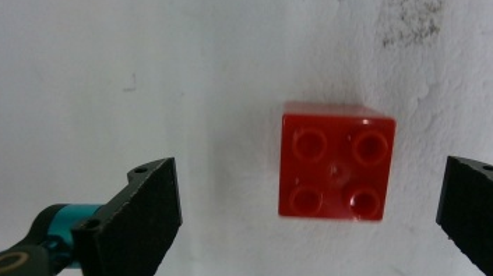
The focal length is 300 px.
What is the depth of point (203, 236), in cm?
14.2
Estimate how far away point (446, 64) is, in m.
0.12
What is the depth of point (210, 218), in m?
0.14
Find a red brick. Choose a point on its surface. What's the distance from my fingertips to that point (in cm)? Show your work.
Where the fingertips would meet: pixel (300, 177), depth ~ 11.2 cm
Red brick: pixel (337, 161), depth ~ 8.5 cm
Forward = object depth - fingertip depth = 8.5 - 11.2 = -2.7 cm
Right of the fingertips ~ 0.8 cm
Down from the fingertips ~ -0.6 cm
Straight-line distance = sqrt(forward**2 + right**2 + down**2) = sqrt((-2.7)**2 + 0.8**2 + (-0.6)**2) = 2.9 cm
